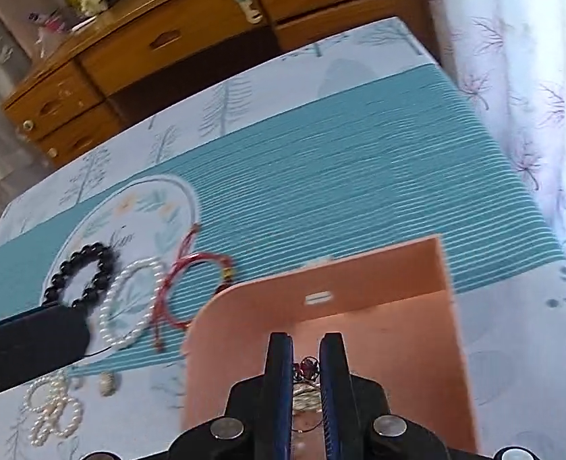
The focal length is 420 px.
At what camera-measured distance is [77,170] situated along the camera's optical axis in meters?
0.527

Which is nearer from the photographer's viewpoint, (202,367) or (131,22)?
(202,367)

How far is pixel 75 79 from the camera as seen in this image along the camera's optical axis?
966 millimetres

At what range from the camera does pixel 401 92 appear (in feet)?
1.099

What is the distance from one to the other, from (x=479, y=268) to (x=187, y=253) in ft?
0.691

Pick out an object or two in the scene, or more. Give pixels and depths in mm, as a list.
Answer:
- open pink box (337,315): 226 mm

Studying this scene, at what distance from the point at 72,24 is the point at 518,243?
5.060ft

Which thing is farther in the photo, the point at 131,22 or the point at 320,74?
the point at 131,22

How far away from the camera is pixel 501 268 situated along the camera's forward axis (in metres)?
0.204

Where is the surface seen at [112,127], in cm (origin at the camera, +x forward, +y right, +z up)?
(110.2, -49.6, 29.9)

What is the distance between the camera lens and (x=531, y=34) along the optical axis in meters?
0.350

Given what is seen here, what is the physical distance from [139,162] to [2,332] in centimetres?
37.2

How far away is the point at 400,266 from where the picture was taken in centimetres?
19.2

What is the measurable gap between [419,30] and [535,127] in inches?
21.11

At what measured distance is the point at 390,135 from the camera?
0.306 meters

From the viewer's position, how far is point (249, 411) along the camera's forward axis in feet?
0.277

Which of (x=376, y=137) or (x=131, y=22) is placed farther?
(x=131, y=22)

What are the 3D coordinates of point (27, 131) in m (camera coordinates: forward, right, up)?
(1.086, -0.797, 0.312)
